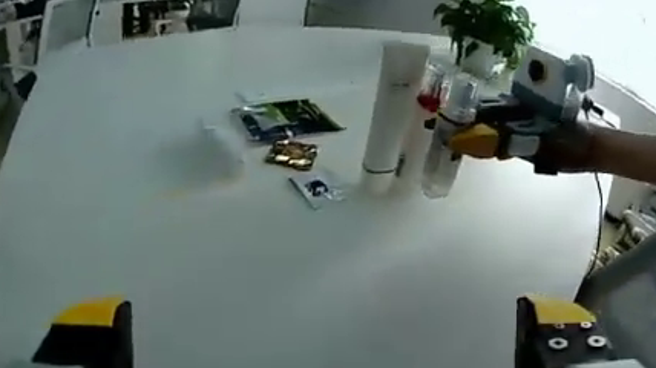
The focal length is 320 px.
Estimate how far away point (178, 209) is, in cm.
32.3
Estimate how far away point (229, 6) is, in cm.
192.2
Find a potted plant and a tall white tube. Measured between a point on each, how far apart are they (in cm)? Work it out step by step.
Potted plant: at (492, 29), depth ≈ 92.3 cm
Tall white tube: at (403, 60), depth ≈ 31.3 cm
Gap in the image plane ≈ 58.0 cm
Depth gap = 92.3 − 31.3 = 61.0 cm
Distance = √(gap in the image plane² + depth gap²) = √(58.0² + 61.0²) = 84.2 cm
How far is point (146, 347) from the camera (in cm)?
18.9
